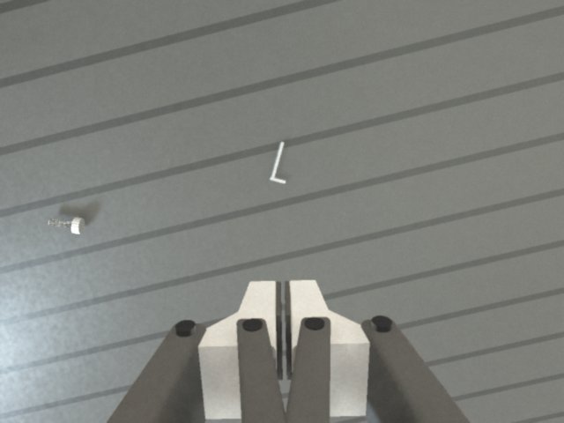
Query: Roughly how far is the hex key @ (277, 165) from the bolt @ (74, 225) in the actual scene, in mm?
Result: 188 mm
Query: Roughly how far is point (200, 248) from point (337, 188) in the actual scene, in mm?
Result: 140 mm
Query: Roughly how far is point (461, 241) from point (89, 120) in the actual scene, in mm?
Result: 357 mm
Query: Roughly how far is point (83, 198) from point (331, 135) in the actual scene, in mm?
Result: 231 mm
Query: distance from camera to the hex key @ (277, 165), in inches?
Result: 15.1 in
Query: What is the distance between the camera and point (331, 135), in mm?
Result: 382 mm
